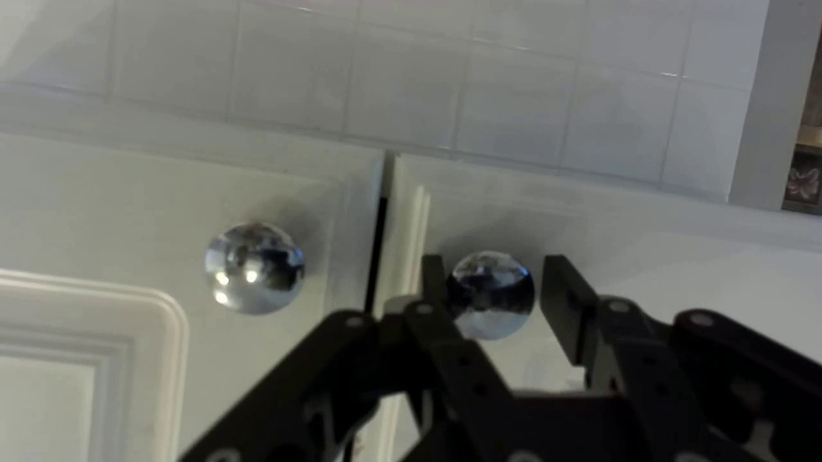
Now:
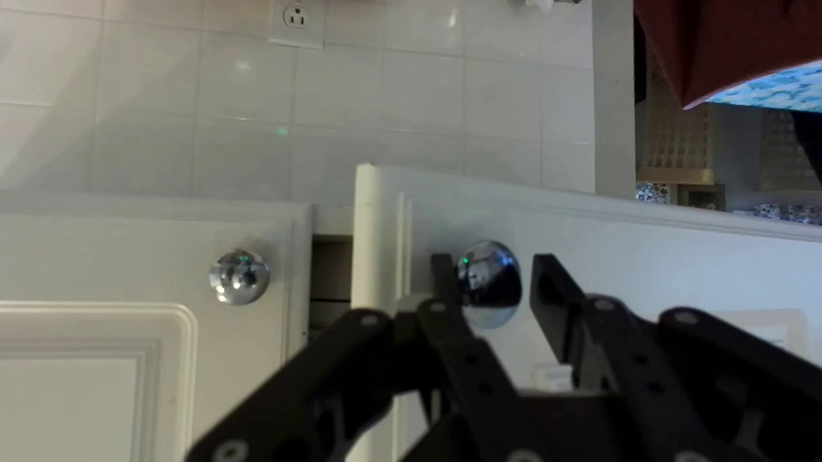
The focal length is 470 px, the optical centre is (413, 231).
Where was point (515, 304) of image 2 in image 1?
moved
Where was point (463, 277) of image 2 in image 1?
moved
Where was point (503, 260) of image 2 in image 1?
moved
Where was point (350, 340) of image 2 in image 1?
on the gripper
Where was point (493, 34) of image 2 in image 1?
out of view
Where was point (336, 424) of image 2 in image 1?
on the gripper
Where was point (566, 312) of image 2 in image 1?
on the gripper
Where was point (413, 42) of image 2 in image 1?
out of view
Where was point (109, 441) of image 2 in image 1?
out of view
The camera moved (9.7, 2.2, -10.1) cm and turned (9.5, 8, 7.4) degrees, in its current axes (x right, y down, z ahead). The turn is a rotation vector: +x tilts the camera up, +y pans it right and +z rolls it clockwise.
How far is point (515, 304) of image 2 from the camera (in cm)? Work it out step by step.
Match in image 1: it moved, so can't triangulate
Depth ~ 16.5 cm
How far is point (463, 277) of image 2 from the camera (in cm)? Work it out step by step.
Match in image 1: it moved, so can't triangulate
Depth ~ 16.1 cm
